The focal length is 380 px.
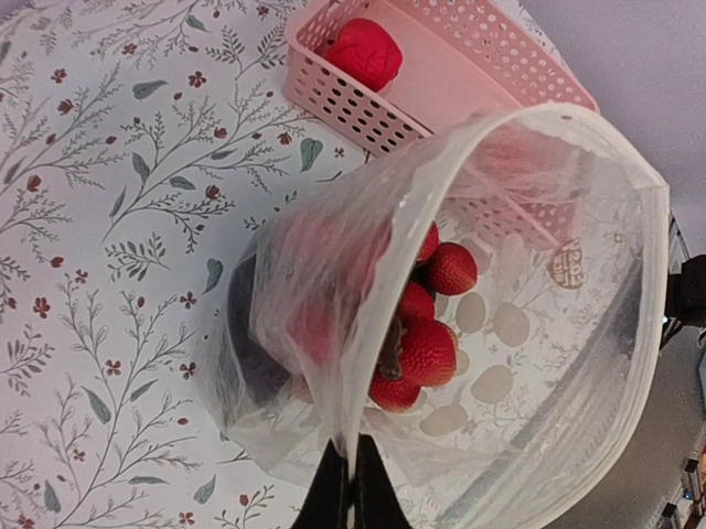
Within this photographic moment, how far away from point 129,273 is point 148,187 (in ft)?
0.23

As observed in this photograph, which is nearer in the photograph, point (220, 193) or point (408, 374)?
point (408, 374)

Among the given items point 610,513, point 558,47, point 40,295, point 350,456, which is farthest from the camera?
point 558,47

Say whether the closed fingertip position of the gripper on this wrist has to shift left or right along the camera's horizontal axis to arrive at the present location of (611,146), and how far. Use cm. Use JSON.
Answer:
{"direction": "right", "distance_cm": 8.8}

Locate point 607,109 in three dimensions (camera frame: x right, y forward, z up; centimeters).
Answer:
(43.3, 49.6, 25.2)

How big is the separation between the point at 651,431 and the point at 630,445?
71mm

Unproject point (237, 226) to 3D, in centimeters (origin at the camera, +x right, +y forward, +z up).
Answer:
(-8.9, 28.9, 2.6)

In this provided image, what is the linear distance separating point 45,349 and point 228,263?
173mm

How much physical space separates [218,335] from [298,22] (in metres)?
0.24

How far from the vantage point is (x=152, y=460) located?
0.797ft

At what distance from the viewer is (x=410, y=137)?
0.28m

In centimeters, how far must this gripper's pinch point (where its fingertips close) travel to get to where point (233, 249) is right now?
22.1

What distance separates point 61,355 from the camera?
0.23m

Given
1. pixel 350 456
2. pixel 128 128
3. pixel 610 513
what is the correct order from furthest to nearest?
pixel 610 513 > pixel 128 128 > pixel 350 456

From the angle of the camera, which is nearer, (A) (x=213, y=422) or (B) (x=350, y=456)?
(B) (x=350, y=456)

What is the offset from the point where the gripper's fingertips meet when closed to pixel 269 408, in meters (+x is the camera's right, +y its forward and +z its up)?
(-0.062, 0.179, -0.064)

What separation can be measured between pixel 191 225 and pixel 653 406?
0.69m

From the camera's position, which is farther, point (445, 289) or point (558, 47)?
point (558, 47)

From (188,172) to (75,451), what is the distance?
25.2cm

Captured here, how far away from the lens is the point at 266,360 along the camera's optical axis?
0.28 metres

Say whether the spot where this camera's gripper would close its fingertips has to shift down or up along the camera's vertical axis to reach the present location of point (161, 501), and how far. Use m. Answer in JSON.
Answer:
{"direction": "down", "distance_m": 0.147}

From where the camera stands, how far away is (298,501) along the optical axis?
27.3 cm

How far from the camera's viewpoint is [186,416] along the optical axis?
0.845 ft

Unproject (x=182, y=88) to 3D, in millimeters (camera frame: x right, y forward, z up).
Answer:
(-147, 287, 151)

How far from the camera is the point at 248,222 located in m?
0.29

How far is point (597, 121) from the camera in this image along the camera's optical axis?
0.09m

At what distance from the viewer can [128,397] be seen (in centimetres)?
24.5
